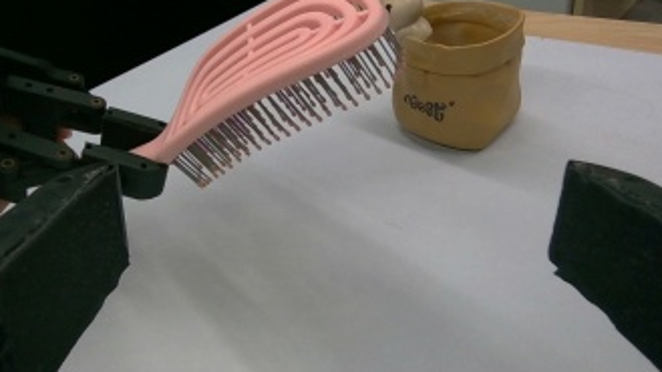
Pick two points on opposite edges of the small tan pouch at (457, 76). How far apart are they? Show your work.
Actual size ≈ 10.1 cm
Opposite edges: (453, 147), (463, 0)
Size in pixels = √((463 - 453)² + (147 - 0)²) = 147 px
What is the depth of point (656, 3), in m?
1.563
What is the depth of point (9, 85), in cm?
21.8
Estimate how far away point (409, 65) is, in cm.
27.7
